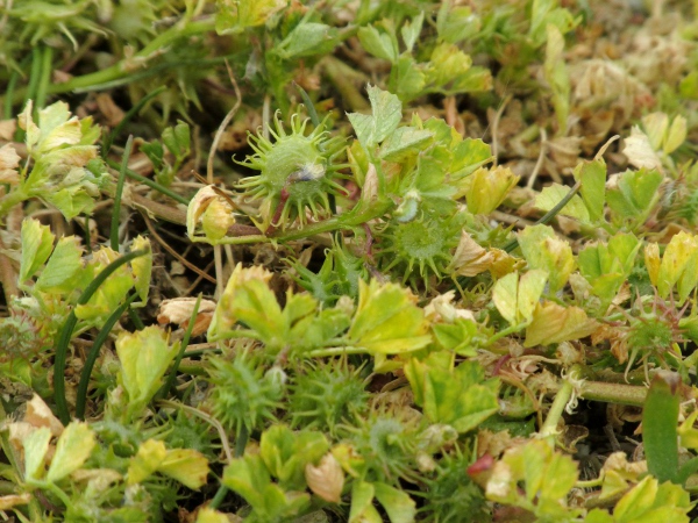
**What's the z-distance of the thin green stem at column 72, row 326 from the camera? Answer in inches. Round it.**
3 inches

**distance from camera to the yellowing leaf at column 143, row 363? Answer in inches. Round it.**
3 inches

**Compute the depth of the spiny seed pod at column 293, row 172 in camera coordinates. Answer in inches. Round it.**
3 inches

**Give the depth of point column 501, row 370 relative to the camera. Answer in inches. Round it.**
3 inches

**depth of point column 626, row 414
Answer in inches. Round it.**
3 inches

